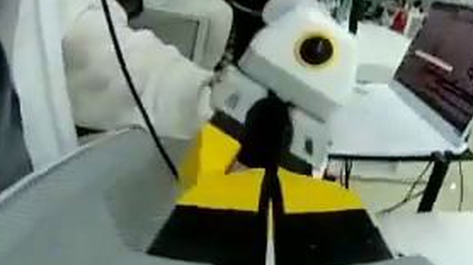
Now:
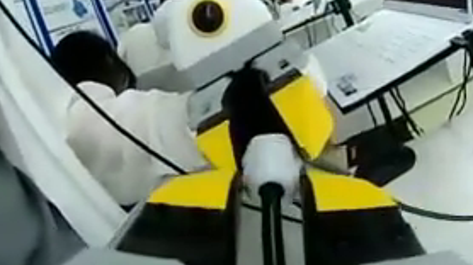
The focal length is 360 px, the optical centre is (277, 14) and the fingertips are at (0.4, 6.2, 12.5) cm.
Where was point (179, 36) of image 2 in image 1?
[273, 45]
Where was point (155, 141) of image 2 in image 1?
[149, 94]
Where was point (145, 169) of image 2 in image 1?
[122, 109]
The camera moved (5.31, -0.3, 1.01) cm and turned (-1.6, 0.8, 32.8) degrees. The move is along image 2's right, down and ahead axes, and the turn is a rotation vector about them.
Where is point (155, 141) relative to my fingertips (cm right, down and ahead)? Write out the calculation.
Match in image 1: (149, 94)
Lens distortion: too large to triangulate
Depth ≈ 31.1 cm
Right of the camera ≈ -11.5 cm
Down from the camera ≈ 12.1 cm
Offset = (right, down, depth) - fingertips = (-11.5, 12.1, 31.1) - (0.4, 6.2, 12.5) = (-11.9, 5.9, 18.6) cm
Between the fingers? no
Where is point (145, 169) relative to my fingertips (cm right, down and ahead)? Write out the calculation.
Match in image 1: (122, 109)
Lens distortion: too large to triangulate
Depth ≈ 29.2 cm
Right of the camera ≈ -12.1 cm
Down from the camera ≈ 14.2 cm
Offset = (right, down, depth) - fingertips = (-12.1, 14.2, 29.2) - (0.4, 6.2, 12.5) = (-12.5, 8.0, 16.7) cm
Between the fingers? no
